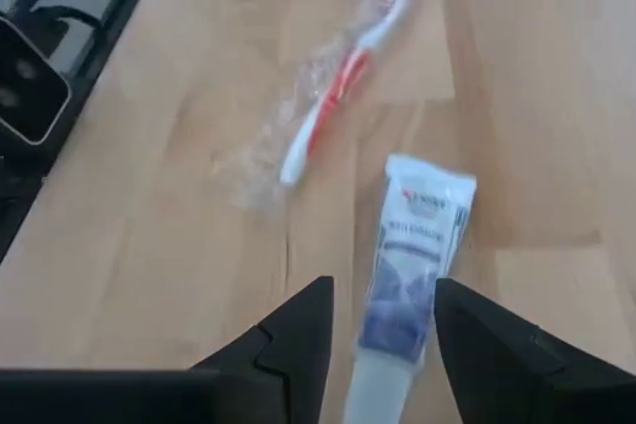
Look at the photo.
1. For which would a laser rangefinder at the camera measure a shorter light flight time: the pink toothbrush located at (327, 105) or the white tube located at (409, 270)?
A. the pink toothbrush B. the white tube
B.
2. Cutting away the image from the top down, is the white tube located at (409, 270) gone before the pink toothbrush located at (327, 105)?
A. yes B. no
B.
